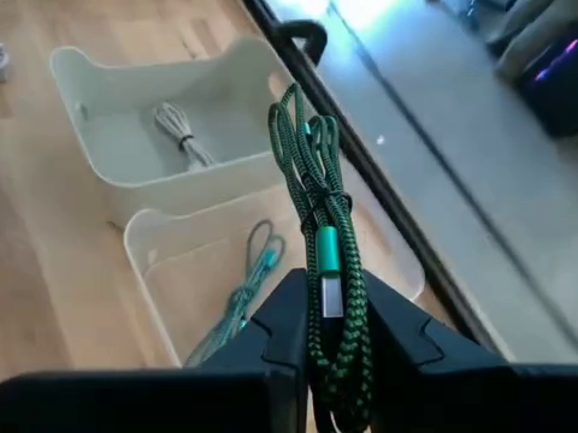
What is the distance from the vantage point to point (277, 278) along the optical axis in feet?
1.162

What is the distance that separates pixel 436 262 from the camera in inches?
15.91

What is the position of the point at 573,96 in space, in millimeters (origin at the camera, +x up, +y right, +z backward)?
(695, 1652, -2222)

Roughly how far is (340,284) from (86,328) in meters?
0.259

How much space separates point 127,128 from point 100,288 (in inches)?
6.30

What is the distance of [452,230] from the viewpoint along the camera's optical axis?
170.1 cm

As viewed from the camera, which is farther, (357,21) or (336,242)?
(357,21)

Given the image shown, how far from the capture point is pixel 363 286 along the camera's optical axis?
0.290 feet

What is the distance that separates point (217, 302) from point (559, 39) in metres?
2.791

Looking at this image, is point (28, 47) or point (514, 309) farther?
point (514, 309)

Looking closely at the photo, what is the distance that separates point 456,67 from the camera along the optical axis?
2399 mm

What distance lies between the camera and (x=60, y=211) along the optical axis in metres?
0.322

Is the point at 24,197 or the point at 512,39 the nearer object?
the point at 24,197

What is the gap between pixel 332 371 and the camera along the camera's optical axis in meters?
0.077

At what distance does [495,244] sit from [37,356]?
1850mm

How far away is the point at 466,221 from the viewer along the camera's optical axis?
5.767 feet

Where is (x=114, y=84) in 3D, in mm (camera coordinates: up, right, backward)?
(118, -156, -353)
